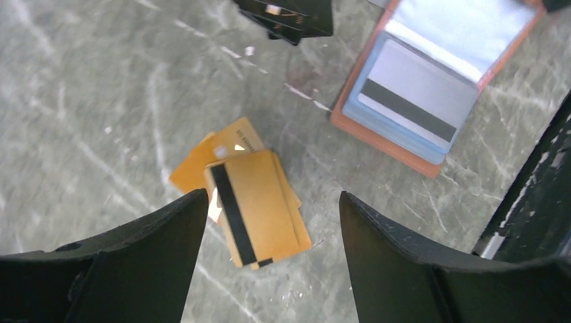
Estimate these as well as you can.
> How far is the silver striped card near (x=414, y=94) from where the picture was taken?
Looks like 231 millimeters.
> Need depth of the spot at (x=15, y=227) from the camera.
The spot at (x=15, y=227) sits about 230 millimeters away.
> How far apart, point to point, are the spot at (x=271, y=200) and the spot at (x=415, y=239)?
158 millimeters
> How far does the spot at (x=415, y=239) lie from the point of view of this shot?
The spot at (x=415, y=239) sits about 86 millimeters away.
> Can you tell how far the spot at (x=271, y=200) is from the camera?
It's about 236 millimeters away.
